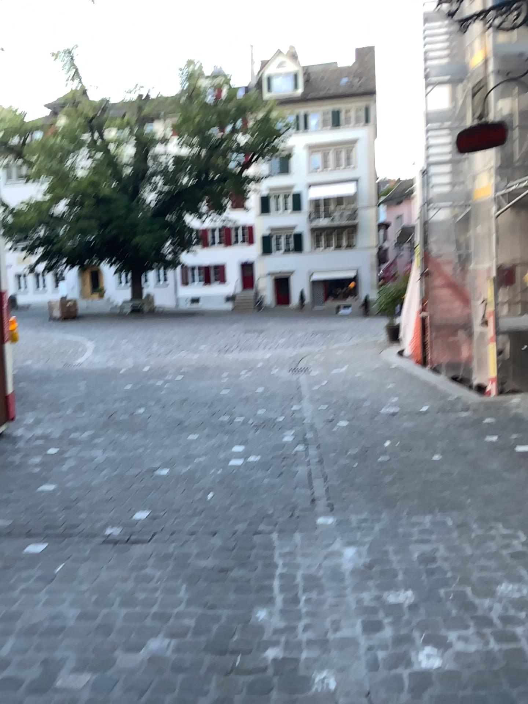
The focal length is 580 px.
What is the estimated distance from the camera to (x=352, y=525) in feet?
10.5

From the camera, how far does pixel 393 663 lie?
2023mm

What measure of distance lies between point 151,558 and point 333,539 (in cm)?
92

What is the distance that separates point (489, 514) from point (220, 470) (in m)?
1.79

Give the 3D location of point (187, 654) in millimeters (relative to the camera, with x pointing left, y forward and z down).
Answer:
(274, 2113, 1122)

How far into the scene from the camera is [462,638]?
213 cm

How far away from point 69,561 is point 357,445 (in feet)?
8.33

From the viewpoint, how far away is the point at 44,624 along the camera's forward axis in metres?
2.33

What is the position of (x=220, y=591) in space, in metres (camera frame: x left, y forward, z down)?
(0.19, 2.54, 1.07)

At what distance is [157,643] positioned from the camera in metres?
2.17

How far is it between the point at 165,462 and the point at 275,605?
2.05m

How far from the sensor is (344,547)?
2.92m

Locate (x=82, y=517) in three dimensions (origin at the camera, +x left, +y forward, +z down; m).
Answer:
(1.06, 3.44, 1.02)

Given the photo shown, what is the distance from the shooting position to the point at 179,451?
4523 mm

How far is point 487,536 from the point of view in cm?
296

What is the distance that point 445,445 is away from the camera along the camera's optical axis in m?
4.70
